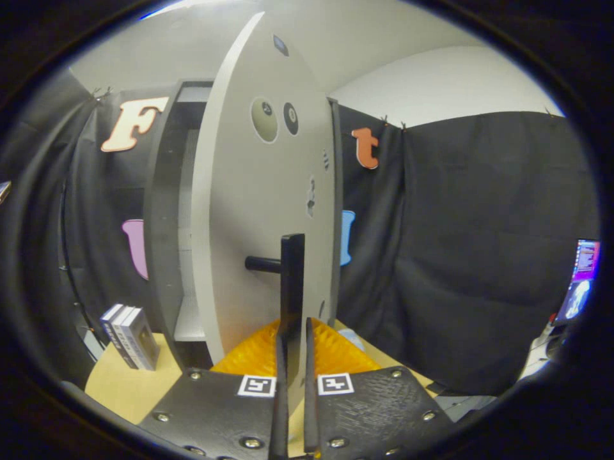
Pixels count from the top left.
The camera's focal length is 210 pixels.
(1) When you look at this picture and think about how far things are from the camera, which would you say is nearer, the pale shelf at column 189, row 329 or the surface at column 444, row 296?
Solution: pale shelf at column 189, row 329
(2) distance from camera to the surface at column 405, row 320 (centimetres)? Digits only.
Solution: 106.9
(3) Looking at this photo, what's the depth of the surface at column 448, row 188 (centimetres)? Digits only.
Solution: 92.2
(4) At what distance from the camera does the surface at column 464, row 191 appear (centimetres)? Digits only.
Solution: 83.4
